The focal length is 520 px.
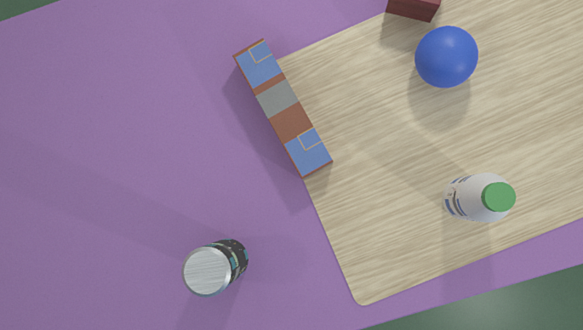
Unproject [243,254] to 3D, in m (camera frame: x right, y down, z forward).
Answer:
(-0.059, 0.110, 0.631)

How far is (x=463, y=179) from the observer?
0.588 meters

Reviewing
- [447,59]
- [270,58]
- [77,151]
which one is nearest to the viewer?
[447,59]

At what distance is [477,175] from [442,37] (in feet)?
0.539

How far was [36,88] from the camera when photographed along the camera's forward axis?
69.9 centimetres

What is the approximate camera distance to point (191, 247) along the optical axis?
0.669 metres

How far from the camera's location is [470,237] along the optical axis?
0.647 m

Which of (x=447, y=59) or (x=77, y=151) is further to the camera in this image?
(x=77, y=151)

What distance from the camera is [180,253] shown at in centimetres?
67.0

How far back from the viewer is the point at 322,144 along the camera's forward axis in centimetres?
62.9

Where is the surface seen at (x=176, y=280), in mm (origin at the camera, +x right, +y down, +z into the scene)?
(-150, 151, 667)

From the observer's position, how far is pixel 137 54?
693 mm

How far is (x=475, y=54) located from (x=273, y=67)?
237 millimetres

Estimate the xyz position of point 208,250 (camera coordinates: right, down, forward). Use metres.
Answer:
(-0.087, 0.089, 0.534)

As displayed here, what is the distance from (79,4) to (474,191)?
565mm

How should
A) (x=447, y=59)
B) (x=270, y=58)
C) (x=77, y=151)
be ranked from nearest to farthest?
(x=447, y=59) < (x=270, y=58) < (x=77, y=151)

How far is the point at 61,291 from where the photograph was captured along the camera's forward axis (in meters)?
0.676

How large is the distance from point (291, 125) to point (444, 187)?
20.9 centimetres

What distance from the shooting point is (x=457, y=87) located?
662mm

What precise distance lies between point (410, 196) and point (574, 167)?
202 mm

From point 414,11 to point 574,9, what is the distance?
20.2cm

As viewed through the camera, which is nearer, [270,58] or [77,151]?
[270,58]
